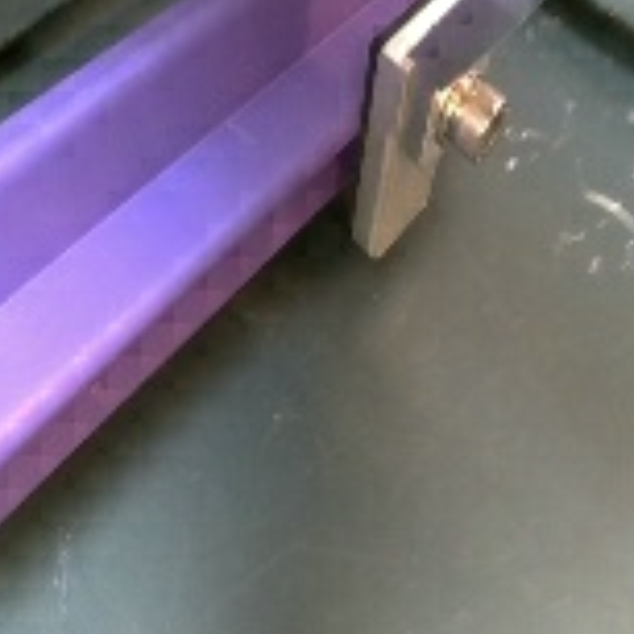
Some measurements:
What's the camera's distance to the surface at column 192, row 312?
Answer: 129 mm
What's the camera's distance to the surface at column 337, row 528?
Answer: 123 mm
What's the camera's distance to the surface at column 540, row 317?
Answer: 149 mm
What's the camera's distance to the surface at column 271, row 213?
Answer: 130 mm
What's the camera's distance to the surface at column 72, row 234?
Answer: 118 mm
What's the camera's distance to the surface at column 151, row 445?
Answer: 125 mm
